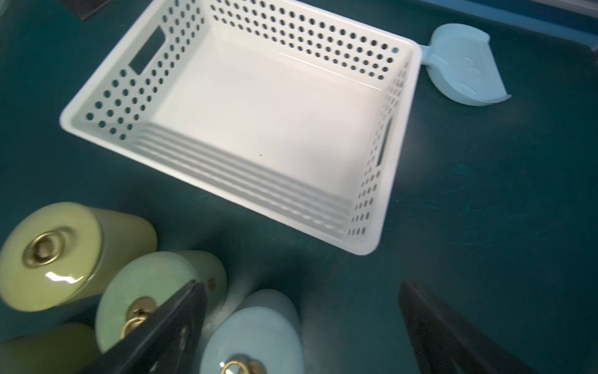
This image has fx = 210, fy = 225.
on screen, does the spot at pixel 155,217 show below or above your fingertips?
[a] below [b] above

b

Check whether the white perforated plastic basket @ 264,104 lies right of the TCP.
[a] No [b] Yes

a

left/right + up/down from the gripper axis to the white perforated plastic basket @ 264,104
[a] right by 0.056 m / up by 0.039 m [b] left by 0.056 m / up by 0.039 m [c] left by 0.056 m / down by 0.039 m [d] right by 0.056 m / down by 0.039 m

b

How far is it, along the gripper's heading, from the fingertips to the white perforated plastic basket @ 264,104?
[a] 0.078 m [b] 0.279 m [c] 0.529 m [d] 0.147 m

b

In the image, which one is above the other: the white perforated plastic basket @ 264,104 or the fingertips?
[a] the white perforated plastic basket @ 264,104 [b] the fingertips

a

